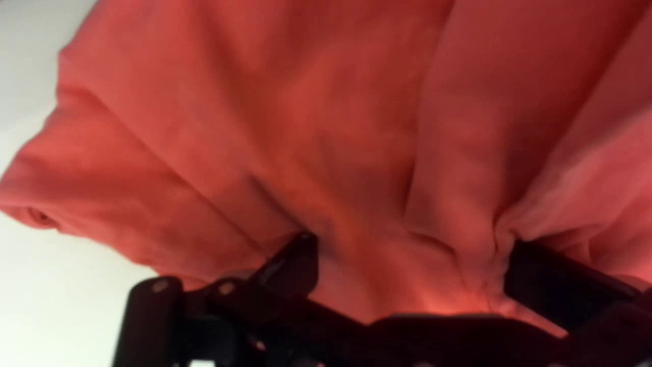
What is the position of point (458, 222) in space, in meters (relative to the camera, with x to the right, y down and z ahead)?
(0.045, 0.013, 0.129)

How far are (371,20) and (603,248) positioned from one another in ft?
0.36

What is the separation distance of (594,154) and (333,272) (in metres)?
0.09

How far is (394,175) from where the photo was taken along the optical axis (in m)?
0.14

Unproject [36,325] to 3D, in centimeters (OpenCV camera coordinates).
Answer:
(-13.1, 6.3, 16.8)

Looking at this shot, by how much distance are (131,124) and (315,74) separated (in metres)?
0.07

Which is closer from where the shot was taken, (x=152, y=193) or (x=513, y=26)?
(x=513, y=26)

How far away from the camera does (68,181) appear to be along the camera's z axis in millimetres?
135

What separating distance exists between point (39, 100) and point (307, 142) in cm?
10.2

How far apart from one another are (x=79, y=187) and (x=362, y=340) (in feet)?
0.38

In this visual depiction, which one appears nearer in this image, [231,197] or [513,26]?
[513,26]

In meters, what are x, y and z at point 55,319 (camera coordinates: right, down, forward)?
(-0.121, 0.060, 0.167)

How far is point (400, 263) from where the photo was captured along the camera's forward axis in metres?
0.14

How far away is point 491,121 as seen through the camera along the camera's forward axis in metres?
0.12

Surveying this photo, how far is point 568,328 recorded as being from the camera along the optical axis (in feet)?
0.27

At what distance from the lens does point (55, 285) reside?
16.2cm

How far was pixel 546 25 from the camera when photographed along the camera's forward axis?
114 millimetres

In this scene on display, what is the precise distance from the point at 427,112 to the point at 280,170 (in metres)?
0.06

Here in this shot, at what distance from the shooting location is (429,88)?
0.12 m

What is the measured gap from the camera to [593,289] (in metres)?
0.10
